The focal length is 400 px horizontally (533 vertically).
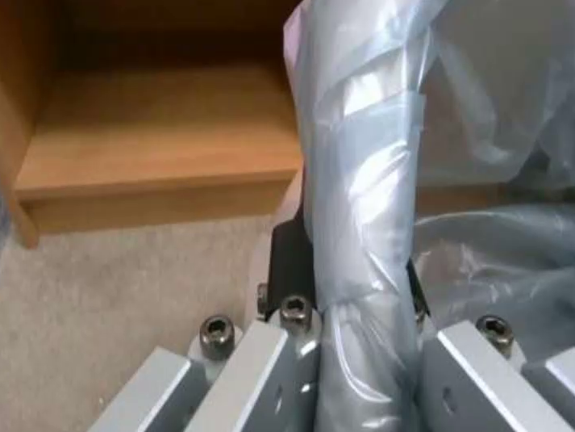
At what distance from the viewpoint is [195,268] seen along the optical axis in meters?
0.48

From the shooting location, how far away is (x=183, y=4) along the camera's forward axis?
0.65 m

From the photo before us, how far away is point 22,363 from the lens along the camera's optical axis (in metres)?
0.40

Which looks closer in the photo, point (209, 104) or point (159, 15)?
point (209, 104)

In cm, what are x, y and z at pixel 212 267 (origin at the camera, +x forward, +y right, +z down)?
(48.6, -9.1, 4.7)

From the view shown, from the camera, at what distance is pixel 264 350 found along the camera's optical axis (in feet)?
0.28

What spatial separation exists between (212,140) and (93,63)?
23.1 centimetres

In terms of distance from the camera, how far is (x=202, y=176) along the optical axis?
1.553 ft

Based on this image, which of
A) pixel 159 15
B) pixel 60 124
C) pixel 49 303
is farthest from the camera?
pixel 159 15

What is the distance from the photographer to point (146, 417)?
7.4 centimetres

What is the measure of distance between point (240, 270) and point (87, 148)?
0.720ft

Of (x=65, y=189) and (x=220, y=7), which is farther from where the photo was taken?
(x=220, y=7)

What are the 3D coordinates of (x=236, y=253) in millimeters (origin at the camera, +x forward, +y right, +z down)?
(501, -64, 35)

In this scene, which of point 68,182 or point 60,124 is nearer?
point 68,182

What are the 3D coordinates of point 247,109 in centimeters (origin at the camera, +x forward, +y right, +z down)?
(55.2, -5.5, -11.2)

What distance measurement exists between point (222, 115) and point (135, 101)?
122 millimetres

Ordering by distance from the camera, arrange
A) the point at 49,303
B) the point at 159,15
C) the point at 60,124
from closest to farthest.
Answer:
the point at 49,303 < the point at 60,124 < the point at 159,15

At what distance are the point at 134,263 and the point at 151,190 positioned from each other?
0.07 metres

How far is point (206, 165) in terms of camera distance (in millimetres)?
483

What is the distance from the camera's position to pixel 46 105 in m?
0.52

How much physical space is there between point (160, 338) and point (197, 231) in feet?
0.40

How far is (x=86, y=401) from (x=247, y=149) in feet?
0.90

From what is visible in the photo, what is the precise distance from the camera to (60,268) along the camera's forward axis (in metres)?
0.47
